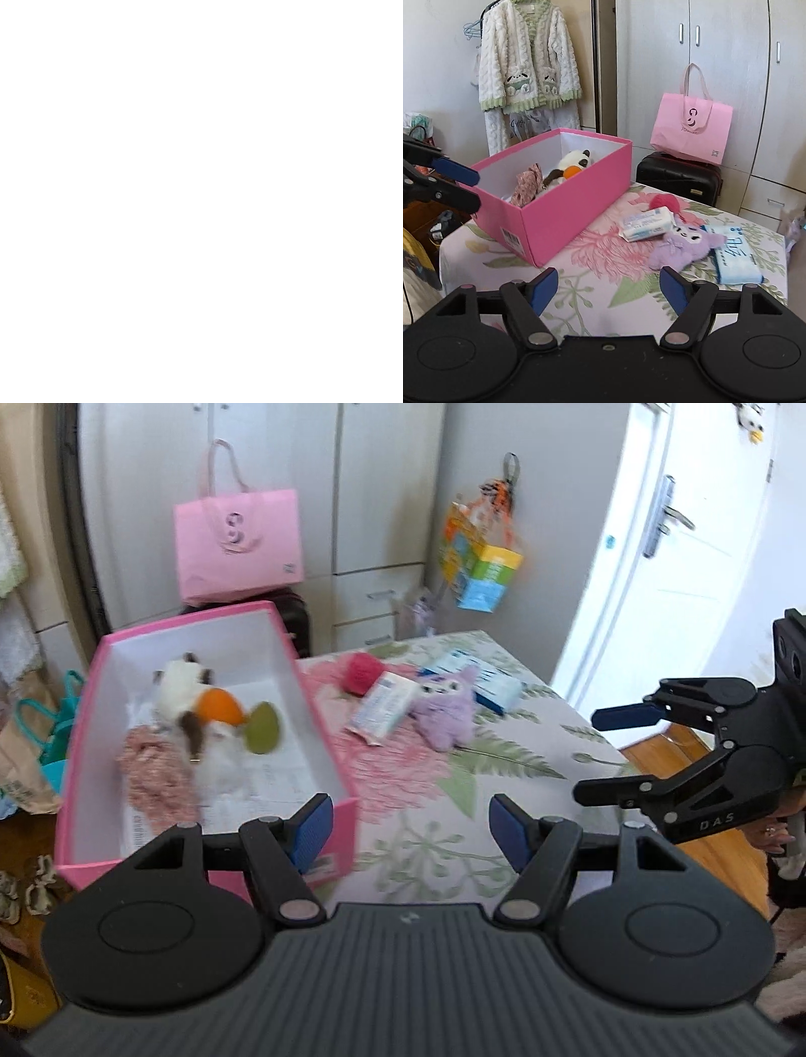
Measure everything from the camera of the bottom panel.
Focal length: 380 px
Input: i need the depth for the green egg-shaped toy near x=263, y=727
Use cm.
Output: 35.4 centimetres
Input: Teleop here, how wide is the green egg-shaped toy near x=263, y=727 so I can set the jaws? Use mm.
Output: 41 millimetres
